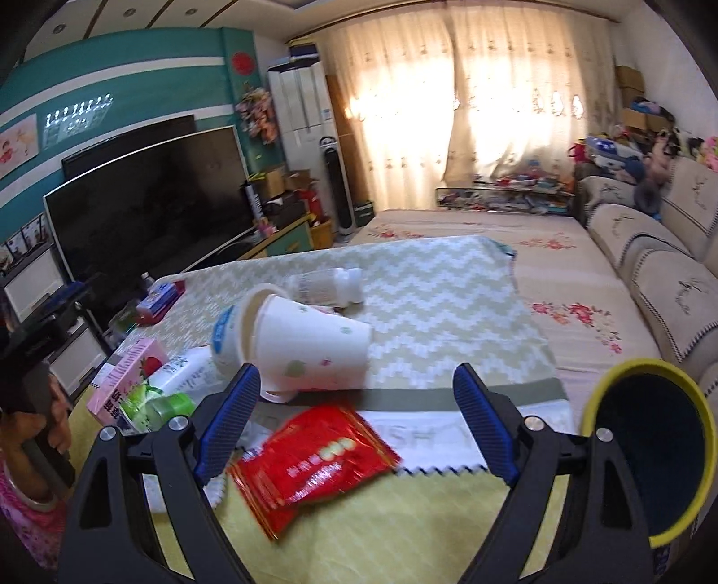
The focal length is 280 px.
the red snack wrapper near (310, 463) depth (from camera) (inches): 6
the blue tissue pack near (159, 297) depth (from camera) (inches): 16
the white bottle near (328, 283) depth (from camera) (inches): 12
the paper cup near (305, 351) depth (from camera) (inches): 8
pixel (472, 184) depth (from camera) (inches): 88
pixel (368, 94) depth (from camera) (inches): 85
